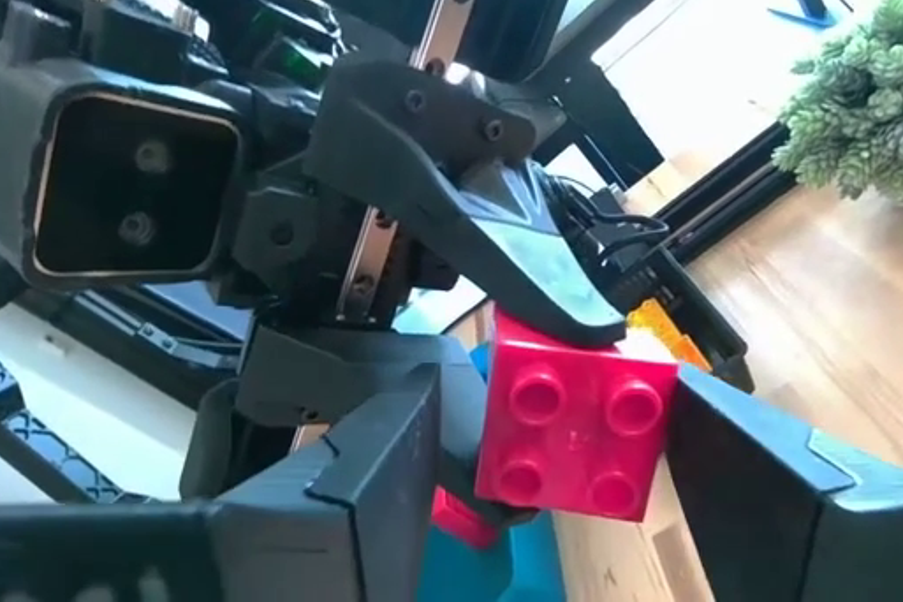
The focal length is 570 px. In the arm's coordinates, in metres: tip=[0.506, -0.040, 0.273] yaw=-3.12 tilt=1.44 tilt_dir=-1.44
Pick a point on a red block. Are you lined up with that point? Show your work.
Red block: at (579, 400)
Where the gripper would land if lowered vertically: (553, 381)
Error right in the picture ~ 0.006 m
Error up in the picture ~ -0.011 m
Picture right, in the arm's axes = (cos(yaw), sin(yaw)) = (cos(-3.12), sin(-3.12)) = (-1.000, -0.022)
Picture up, in the arm's axes = (-sin(yaw), cos(yaw)) = (0.022, -1.000)
Move = error right * picture right + error up * picture up = 0.006 * (-1.000, -0.022) + (-0.011) * (0.022, -1.000) = (-0.006, 0.011) m
Goal = tip + move = (0.506, -0.040) + (-0.006, 0.011) = (0.500, -0.029) m
Distance to move = sqrt((-0.006)**2 + 0.011**2) = 0.013 m
Lined up (within 0.02 m)? 0.013 < 0.02, so yes
